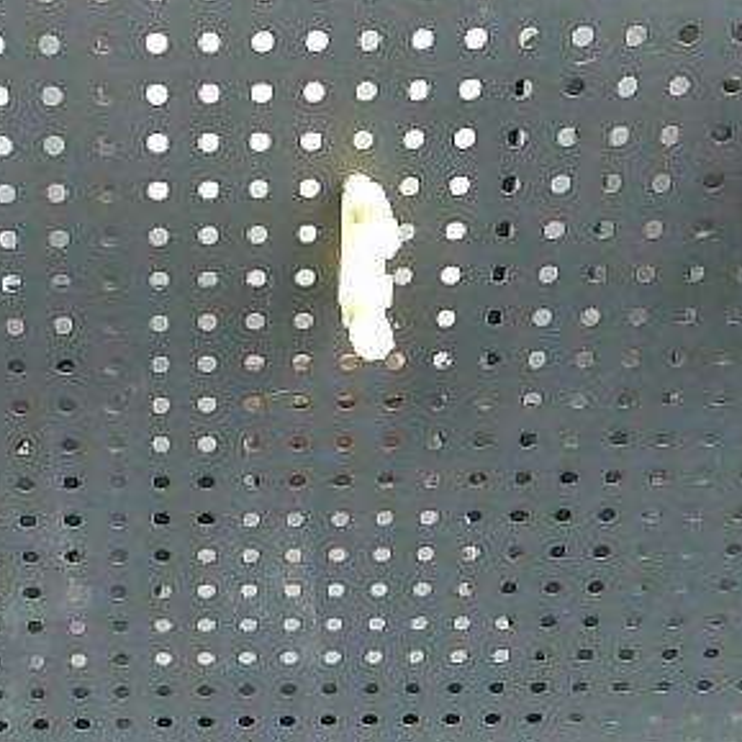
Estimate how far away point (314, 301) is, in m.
0.413
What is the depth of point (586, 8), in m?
0.374
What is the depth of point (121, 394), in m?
0.428
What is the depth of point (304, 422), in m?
0.432
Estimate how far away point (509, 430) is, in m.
0.434
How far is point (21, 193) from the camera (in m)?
0.391
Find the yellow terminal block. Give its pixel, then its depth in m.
(365, 286), 0.367 m
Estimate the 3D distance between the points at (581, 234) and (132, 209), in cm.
14.4
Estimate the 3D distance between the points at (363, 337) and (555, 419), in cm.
10.0
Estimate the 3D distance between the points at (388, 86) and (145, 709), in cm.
25.7
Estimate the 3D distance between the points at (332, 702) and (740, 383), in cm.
19.1
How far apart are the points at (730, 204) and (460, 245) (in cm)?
8.7
